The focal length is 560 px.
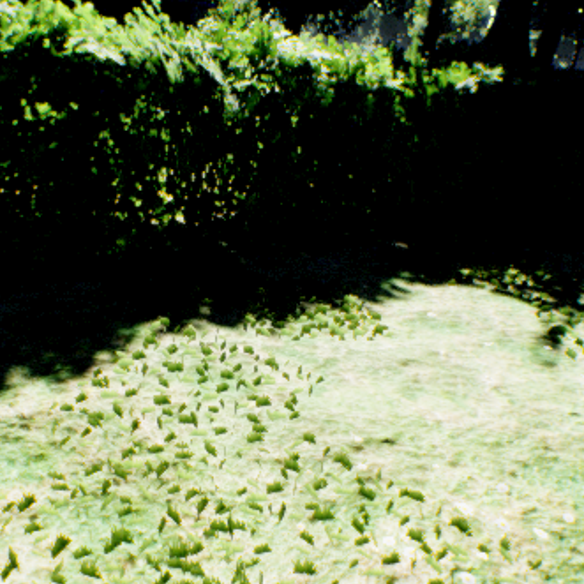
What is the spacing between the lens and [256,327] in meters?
4.96

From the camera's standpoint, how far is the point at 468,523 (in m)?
2.99

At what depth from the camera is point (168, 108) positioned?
5.66 m

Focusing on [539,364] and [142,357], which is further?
[539,364]

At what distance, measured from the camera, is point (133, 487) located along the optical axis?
2.98m

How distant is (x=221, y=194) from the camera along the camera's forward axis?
6499 mm

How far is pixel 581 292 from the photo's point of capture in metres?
7.28

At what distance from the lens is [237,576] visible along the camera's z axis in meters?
2.51

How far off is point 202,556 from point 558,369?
364 cm

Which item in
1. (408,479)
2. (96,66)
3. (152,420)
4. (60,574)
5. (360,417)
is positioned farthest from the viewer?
(96,66)

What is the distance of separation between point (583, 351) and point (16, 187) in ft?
17.6

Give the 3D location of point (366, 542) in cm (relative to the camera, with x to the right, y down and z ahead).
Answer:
(36, 127, 275)

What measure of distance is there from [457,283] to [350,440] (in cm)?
391

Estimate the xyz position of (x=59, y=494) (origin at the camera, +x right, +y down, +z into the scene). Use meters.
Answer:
(-1.28, 1.11, 2.86)

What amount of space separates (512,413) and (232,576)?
250cm

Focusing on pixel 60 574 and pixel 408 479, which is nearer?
pixel 60 574

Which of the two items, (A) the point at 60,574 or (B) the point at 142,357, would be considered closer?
(A) the point at 60,574

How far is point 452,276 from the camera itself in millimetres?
7027

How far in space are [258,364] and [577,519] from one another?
226cm

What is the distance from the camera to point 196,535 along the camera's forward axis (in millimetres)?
2649

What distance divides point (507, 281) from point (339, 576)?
5.34 meters

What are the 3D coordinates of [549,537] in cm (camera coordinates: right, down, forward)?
(135, 132, 302)

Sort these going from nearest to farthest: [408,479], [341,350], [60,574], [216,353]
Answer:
[60,574]
[408,479]
[216,353]
[341,350]
